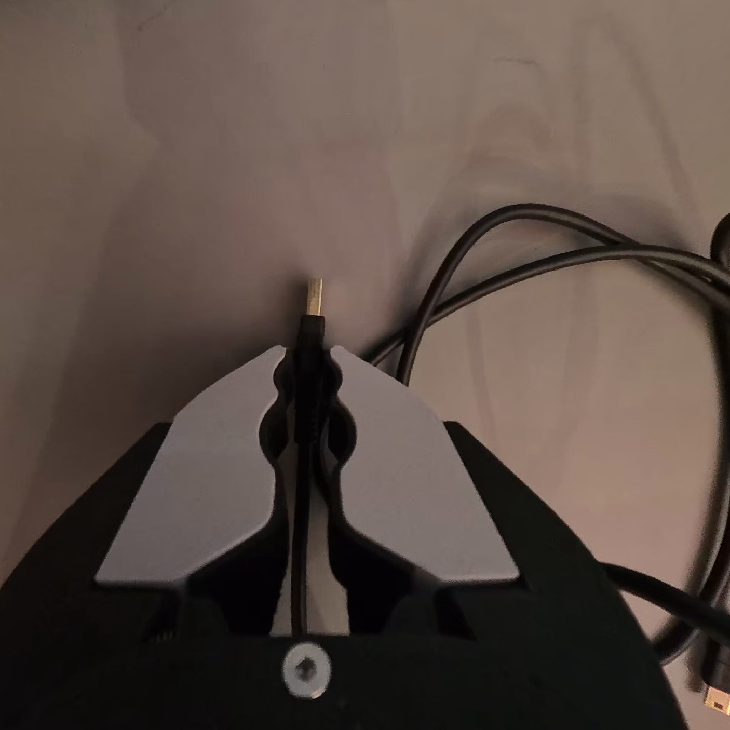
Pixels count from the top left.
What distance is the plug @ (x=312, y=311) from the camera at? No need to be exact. It's roughly 14 cm from the lens.
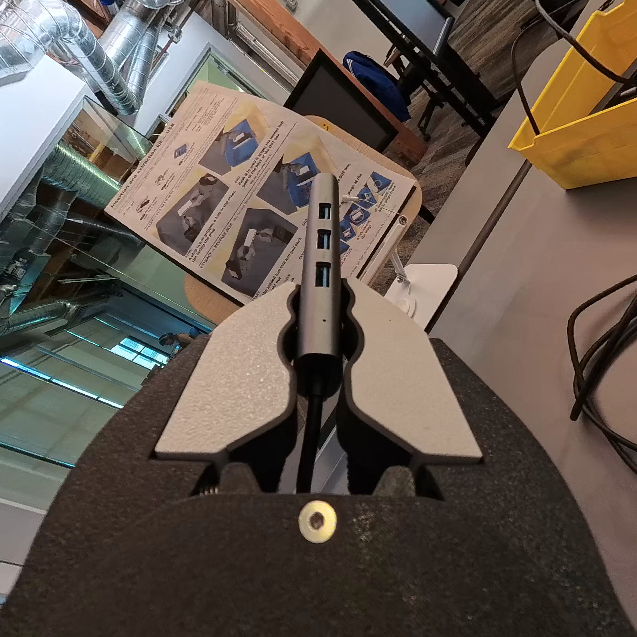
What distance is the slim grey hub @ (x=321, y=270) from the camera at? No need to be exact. It's roughly 12 cm from the lens.
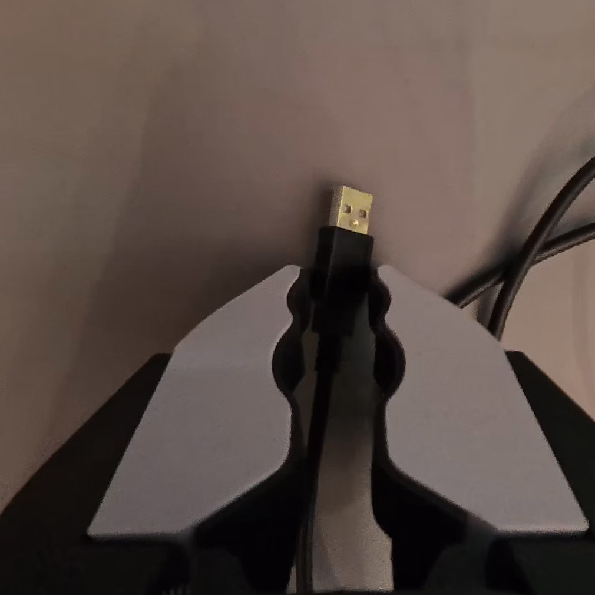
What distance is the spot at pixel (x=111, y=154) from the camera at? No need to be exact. It's roughly 15 cm from the lens.
